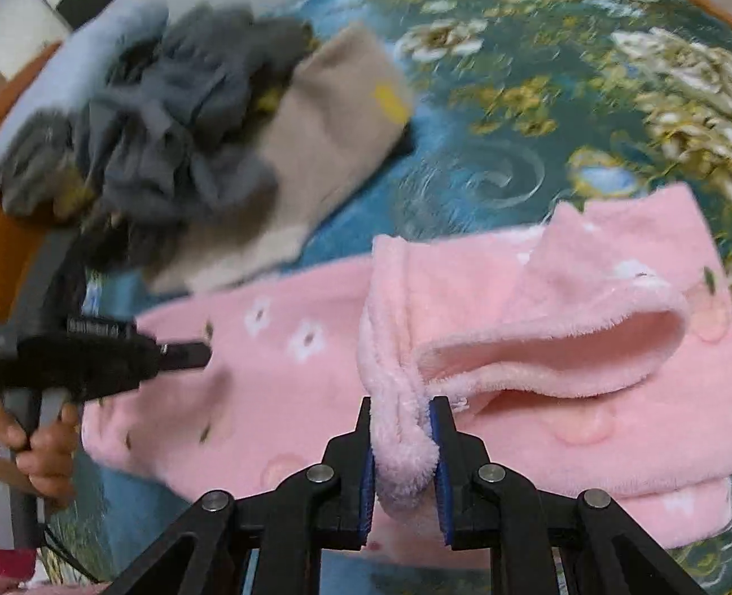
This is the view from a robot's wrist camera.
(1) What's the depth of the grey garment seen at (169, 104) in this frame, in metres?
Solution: roughly 0.264m
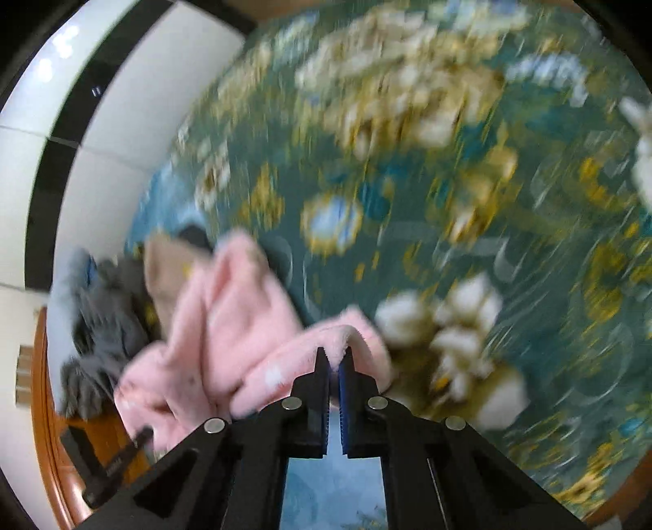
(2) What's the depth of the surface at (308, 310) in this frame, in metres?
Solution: roughly 0.270m
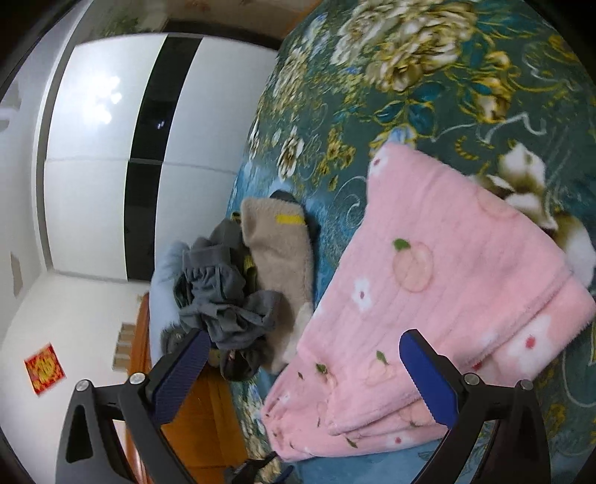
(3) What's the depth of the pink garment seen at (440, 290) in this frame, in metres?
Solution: roughly 0.147m
